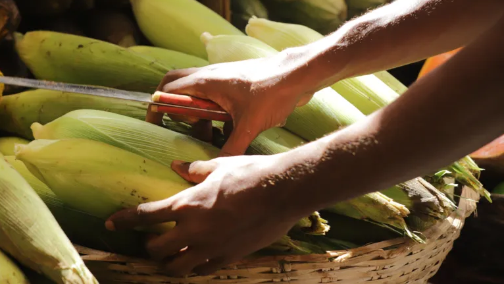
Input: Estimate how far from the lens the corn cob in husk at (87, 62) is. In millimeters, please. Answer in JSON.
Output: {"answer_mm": 1108}
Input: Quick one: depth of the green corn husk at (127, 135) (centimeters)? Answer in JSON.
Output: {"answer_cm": 94.2}
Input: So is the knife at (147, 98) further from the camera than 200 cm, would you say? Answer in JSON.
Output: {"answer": false}
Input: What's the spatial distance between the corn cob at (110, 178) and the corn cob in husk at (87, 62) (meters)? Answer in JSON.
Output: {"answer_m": 0.248}
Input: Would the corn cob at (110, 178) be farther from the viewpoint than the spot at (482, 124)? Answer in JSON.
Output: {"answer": true}
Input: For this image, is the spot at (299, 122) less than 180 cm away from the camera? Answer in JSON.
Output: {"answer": true}
